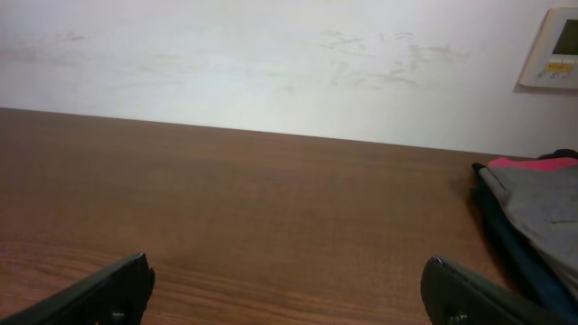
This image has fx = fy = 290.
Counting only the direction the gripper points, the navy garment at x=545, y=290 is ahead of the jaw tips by 0.133 m.
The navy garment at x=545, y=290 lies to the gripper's right.
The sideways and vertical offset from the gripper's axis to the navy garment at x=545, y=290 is 0.247 m to the right and 0.157 m down.
